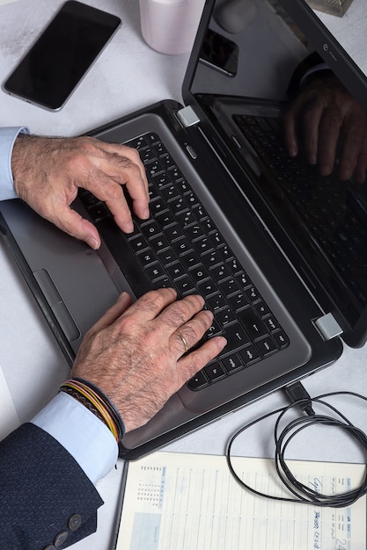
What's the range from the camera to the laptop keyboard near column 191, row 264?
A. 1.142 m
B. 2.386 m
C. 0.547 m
A

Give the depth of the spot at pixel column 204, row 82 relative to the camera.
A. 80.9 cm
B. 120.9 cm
B

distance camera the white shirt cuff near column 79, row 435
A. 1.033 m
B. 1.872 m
A

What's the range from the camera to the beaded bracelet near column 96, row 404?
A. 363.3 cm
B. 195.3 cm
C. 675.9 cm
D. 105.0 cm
D

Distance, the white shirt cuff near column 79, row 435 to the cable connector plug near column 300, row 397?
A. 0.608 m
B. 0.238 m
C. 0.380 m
B

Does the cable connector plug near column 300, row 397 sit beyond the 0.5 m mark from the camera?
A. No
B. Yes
B

